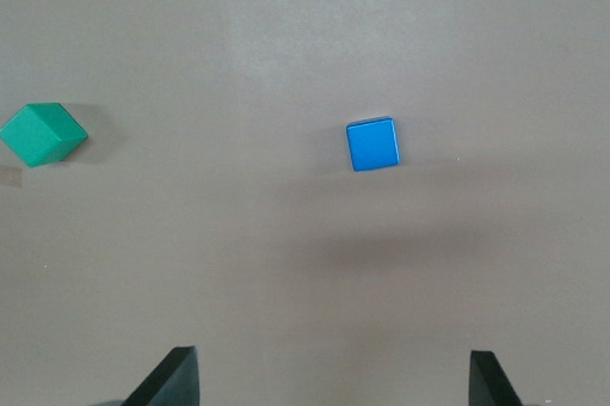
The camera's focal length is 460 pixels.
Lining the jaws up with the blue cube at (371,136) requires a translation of 0.7 inches right and 3.1 inches up.
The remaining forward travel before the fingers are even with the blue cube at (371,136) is 13.3 inches.
